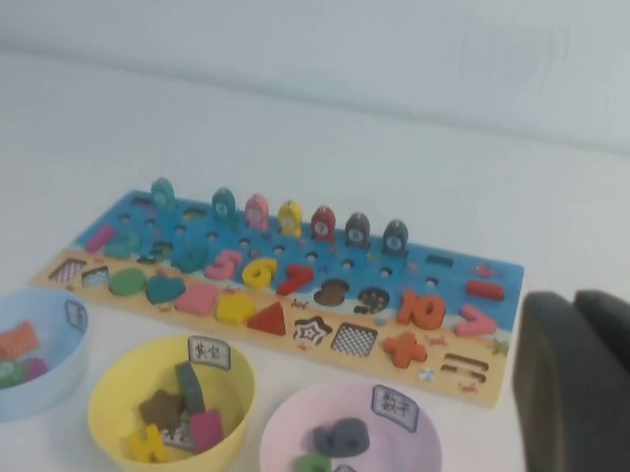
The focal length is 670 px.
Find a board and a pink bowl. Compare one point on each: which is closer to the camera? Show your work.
Board: pixel (487, 377), depth ≈ 53.5 cm
Pink bowl: pixel (290, 427), depth ≈ 48.0 cm
Compare the depths: 48.0 < 53.5
Closer to the camera: pink bowl
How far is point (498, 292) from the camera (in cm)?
61.2
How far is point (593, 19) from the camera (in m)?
0.74
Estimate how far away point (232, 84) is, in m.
1.00
